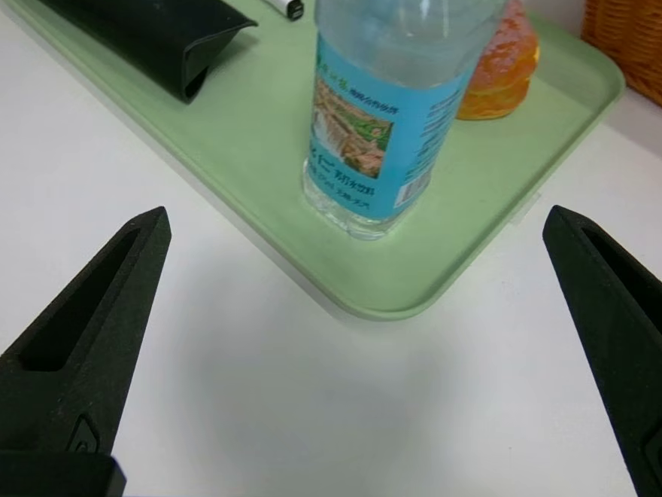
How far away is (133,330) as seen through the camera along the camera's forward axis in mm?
94

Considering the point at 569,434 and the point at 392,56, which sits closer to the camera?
the point at 392,56

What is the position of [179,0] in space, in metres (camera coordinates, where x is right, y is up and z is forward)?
(-0.091, 0.149, 0.286)

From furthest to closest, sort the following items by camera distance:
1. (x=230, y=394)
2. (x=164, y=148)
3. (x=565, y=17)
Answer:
1. (x=565, y=17)
2. (x=164, y=148)
3. (x=230, y=394)

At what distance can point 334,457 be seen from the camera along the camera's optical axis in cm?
20.9

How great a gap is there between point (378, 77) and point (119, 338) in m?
0.121

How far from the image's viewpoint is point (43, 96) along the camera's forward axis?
0.293 meters

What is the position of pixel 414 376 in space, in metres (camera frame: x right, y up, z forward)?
(0.039, -0.060, 0.230)

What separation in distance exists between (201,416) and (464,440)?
116 millimetres

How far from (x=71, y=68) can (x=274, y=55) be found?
13.2 centimetres

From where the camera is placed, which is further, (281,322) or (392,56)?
(281,322)

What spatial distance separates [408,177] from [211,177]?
11.6 cm

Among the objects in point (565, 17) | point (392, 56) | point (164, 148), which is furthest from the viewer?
point (565, 17)

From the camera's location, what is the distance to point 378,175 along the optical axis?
0.208 m

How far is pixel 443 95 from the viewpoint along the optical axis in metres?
0.173

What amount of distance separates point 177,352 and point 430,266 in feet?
0.439

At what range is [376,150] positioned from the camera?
19.6 centimetres

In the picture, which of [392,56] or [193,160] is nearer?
[392,56]

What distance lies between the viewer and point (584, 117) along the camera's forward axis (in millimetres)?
321

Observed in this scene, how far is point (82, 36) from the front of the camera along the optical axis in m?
0.318

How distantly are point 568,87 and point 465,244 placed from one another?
6.04 inches

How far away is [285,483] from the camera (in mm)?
202

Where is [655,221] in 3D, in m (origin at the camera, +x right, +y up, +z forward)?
(0.188, 0.016, 0.288)
